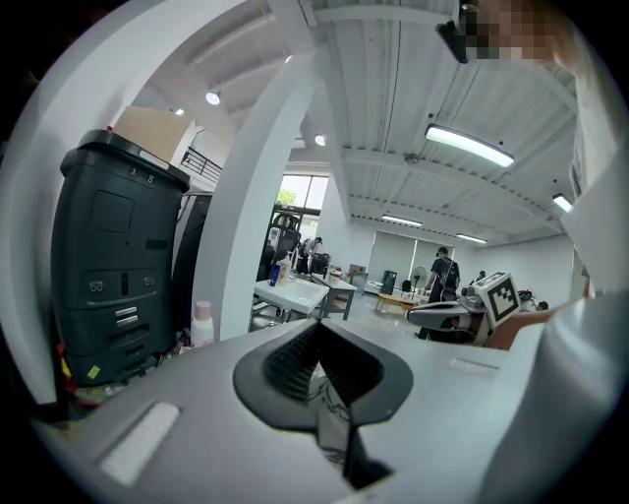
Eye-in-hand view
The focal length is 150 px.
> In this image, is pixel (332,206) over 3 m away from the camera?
Yep
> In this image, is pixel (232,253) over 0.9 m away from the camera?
Nope
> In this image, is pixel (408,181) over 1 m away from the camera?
Yep
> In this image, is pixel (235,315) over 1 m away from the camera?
Nope
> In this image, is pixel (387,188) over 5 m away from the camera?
Nope
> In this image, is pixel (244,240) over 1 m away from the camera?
Nope
